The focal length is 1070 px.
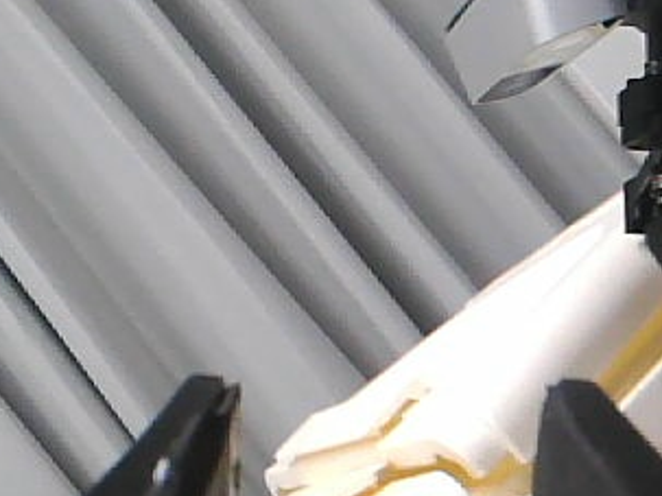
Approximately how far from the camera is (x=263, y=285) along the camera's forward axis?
872 millimetres

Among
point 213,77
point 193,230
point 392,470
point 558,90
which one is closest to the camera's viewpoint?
point 392,470

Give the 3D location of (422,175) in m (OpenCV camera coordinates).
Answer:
(0.086, -0.068, 1.008)

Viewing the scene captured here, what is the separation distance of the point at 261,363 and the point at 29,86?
29.1 cm

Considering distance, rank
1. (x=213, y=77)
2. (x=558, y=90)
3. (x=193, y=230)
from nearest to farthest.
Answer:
(x=193, y=230)
(x=213, y=77)
(x=558, y=90)

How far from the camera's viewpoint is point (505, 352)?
34.8 cm

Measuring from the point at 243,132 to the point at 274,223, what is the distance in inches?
3.30

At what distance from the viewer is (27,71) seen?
876 mm

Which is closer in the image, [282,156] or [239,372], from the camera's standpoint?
[239,372]

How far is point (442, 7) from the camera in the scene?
104.9 centimetres

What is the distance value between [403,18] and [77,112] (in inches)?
13.51

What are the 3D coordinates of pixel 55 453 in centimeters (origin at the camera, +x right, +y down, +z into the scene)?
(-19.5, 14.4, 79.9)

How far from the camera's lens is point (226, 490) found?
0.101m

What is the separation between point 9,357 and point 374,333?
0.286 m

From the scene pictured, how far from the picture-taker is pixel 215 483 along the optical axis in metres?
0.096

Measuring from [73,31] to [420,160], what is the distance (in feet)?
1.093

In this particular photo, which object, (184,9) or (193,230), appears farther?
(184,9)

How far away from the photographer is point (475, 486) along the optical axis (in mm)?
332

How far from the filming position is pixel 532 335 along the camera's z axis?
1.145 ft

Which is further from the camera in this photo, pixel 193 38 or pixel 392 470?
pixel 193 38

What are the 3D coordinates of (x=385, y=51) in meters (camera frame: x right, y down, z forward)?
(0.052, -0.187, 1.010)

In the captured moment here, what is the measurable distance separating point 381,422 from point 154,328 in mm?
509

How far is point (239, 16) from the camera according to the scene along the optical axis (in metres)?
0.961
